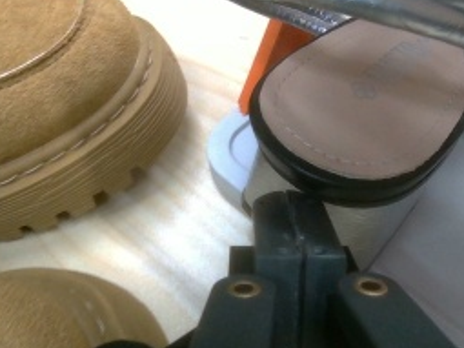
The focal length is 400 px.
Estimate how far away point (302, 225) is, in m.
0.084
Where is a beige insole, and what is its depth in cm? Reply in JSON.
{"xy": [366, 97], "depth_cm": 10.4}
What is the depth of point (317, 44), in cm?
11.5
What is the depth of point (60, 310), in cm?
9.0
